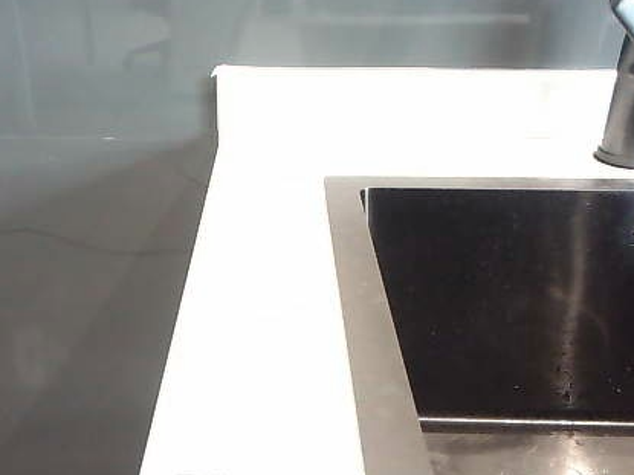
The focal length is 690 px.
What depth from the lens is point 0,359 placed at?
0.692 metres

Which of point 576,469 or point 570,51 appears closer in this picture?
point 576,469

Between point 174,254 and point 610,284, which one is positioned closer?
point 610,284

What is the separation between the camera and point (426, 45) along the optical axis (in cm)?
60.0

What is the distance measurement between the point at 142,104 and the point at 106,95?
3.2cm

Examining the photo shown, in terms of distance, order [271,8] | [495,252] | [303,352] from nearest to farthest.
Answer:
[303,352]
[495,252]
[271,8]

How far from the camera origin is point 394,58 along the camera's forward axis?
60.2cm

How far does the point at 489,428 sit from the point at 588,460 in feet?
0.245

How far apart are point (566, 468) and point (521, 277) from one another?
15.4 cm

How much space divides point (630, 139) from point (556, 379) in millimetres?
193

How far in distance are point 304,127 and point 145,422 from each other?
367mm

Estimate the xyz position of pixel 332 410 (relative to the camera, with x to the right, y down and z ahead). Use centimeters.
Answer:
(0.6, 6.9, 27.9)

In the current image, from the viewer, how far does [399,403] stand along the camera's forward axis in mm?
282

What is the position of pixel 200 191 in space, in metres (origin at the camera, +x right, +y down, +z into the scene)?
(-0.107, -0.042, 0.635)

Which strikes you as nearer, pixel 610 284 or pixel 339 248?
pixel 339 248

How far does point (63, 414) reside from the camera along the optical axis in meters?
0.726

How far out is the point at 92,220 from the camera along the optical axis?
2.092 ft

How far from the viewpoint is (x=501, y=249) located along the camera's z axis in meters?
0.512

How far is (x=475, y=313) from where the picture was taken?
0.533 m

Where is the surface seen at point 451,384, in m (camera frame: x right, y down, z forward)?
(0.106, 0.116, 0.560)

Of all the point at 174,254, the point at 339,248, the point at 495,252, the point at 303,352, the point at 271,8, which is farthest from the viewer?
the point at 174,254

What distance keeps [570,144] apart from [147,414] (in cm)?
49.4

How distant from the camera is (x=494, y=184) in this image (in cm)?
50.1
